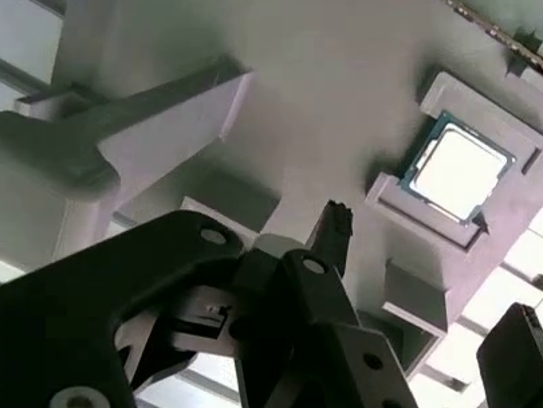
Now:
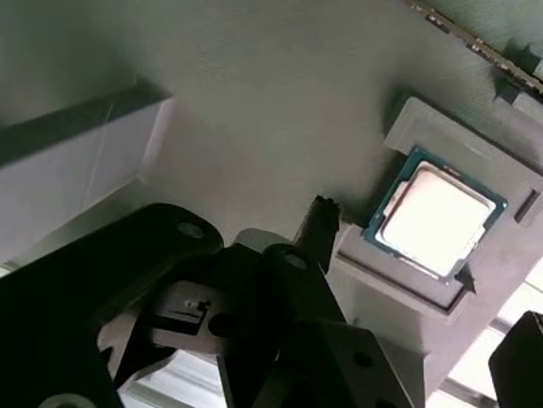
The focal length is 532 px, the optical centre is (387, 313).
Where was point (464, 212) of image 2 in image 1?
[481, 165]
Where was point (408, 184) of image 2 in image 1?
[437, 142]
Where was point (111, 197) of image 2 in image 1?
[196, 154]
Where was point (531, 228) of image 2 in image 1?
[534, 181]
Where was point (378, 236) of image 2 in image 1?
[412, 185]
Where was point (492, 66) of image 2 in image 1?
[505, 47]
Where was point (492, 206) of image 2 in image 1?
[504, 160]
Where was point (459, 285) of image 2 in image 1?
[475, 227]
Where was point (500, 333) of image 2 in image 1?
[509, 273]
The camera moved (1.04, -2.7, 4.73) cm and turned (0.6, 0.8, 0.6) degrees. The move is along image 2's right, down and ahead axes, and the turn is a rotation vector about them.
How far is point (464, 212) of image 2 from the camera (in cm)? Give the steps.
Match in image 1: (481, 165)
Lens distortion: small
Without the rotation = (481, 165) rotated by (-0.6, -0.8, -0.6) degrees = (472, 170)
Shift in y = 170 - 212 = -42 px
Pixels from centre = 170 - 313 = -143 px
Depth = (focal length * move down - pixels from centre * move ahead) / shift = (532 * (-2.7) - (-143) * 4.73) / (-42) = (-1436.4 - (-676.39)) / (-42) = -760.01 / (-42) = 18.1 cm
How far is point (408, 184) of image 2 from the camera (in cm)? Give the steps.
Match in image 1: (437, 142)
Lens distortion: small
Without the rotation = (437, 142) rotated by (-0.6, -0.8, -0.6) degrees = (428, 148)
Shift in y = 148 - 184 = -36 px
Pixels from centre = 148 - 313 = -165 px
Depth = (focal length * move down - pixels from centre * move ahead) / shift = (532 * (-2.7) - (-165) * 4.73) / (-36) = (-1436.4 - (-780.45)) / (-36) = -655.95 / (-36) = 18.2 cm
